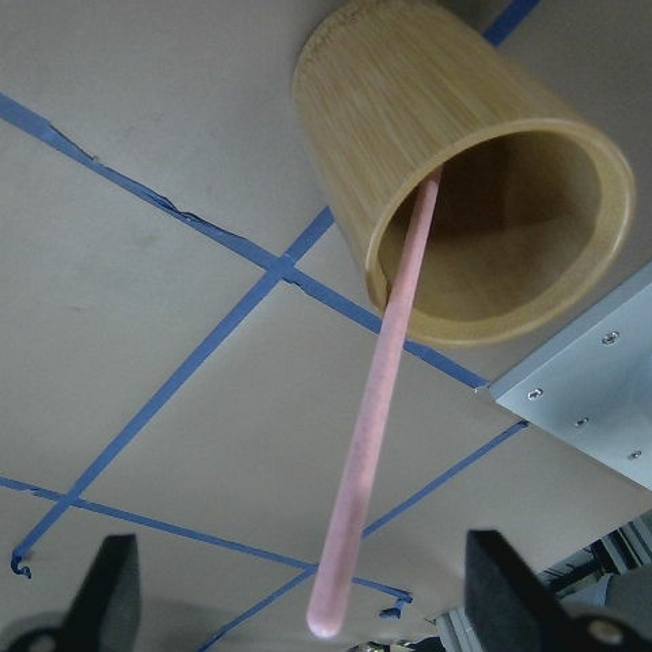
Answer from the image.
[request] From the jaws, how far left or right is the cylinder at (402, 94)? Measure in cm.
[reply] 3.4 cm to the right
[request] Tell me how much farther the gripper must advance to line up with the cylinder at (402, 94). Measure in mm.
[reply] 47 mm
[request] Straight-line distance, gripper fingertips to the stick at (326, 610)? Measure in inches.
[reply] 0.6 in
